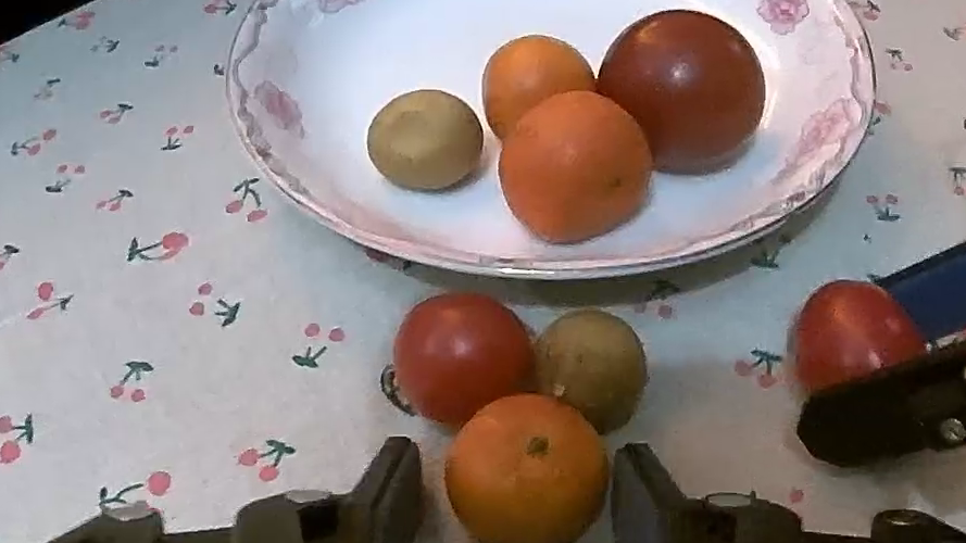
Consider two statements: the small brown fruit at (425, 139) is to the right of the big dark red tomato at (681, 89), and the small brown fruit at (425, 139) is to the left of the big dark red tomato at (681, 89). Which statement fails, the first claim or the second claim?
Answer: the first claim
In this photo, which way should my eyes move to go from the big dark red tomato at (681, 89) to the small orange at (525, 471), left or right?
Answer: left
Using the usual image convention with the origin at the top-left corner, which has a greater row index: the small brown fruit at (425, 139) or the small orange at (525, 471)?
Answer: the small orange
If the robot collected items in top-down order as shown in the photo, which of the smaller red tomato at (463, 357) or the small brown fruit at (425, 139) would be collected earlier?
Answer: the small brown fruit
